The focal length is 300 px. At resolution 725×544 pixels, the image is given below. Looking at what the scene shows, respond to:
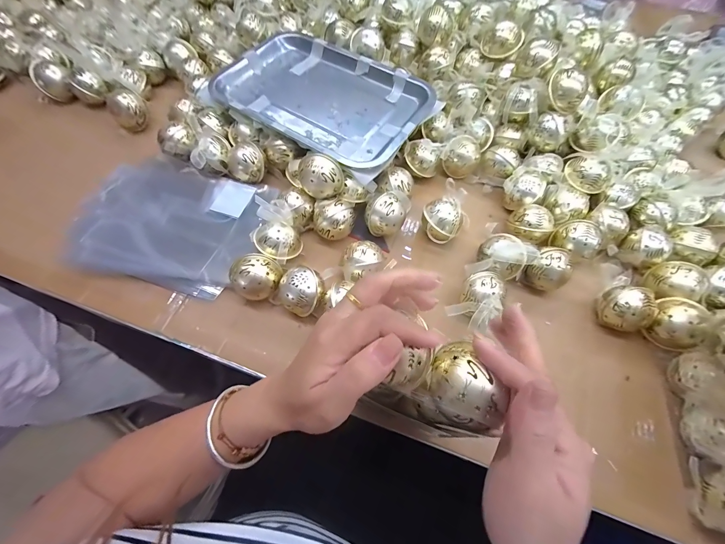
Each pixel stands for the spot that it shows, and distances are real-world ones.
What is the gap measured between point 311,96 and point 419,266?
1.038 feet

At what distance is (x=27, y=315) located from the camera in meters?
0.418

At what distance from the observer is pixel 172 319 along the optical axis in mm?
370

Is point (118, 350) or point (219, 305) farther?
point (118, 350)

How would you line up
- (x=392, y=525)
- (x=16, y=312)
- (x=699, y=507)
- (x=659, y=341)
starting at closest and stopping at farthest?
(x=699, y=507) < (x=659, y=341) < (x=16, y=312) < (x=392, y=525)

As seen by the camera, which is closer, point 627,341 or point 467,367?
point 467,367

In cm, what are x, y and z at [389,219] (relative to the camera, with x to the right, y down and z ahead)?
(3.5, -6.7, 38.9)

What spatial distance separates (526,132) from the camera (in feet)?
1.537

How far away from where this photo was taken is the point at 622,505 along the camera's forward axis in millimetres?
337

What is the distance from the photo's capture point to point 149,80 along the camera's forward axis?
0.541 meters

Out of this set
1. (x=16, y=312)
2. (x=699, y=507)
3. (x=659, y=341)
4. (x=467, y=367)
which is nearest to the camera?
(x=467, y=367)

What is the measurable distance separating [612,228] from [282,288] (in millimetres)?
434

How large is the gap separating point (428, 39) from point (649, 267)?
0.472 metres

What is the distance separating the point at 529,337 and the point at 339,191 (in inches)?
11.21

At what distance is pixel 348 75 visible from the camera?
1.641ft

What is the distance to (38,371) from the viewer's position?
15.48 inches

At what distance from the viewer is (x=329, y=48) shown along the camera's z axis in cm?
51.8

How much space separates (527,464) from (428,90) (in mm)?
485

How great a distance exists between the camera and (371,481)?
0.597 m

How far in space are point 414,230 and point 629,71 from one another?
0.447 m

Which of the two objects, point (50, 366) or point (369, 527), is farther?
point (369, 527)

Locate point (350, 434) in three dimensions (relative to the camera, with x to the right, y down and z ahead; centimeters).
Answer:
(-2.6, 33.7, 63.0)

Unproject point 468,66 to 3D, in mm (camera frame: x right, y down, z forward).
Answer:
(173, -336, 498)
